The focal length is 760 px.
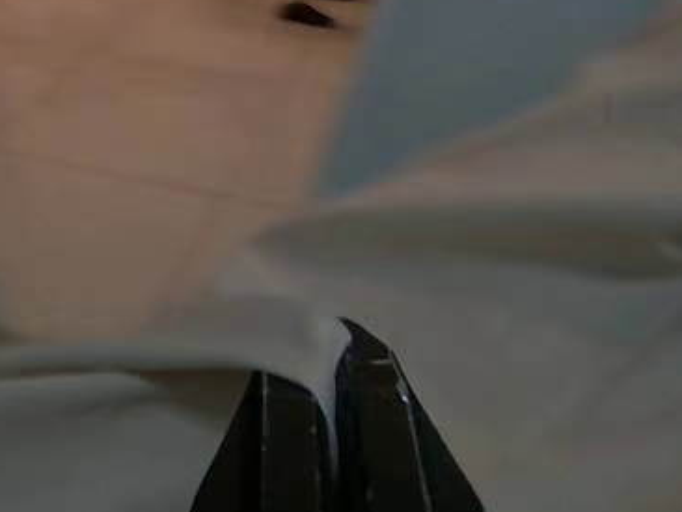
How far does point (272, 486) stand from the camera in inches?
2.82

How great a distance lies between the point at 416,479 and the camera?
7.5 centimetres

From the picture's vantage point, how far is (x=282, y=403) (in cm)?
8.6

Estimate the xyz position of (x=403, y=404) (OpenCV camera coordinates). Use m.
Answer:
(0.007, 0.016, 0.084)

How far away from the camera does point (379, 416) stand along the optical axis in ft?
0.274

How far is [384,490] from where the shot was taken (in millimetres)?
72

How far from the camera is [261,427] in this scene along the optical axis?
0.080 meters

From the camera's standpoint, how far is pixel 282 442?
0.078m

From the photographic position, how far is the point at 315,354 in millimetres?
97

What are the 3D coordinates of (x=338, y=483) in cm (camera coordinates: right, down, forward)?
(0.0, 2.3, 7.6)

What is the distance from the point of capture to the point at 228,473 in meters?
0.076
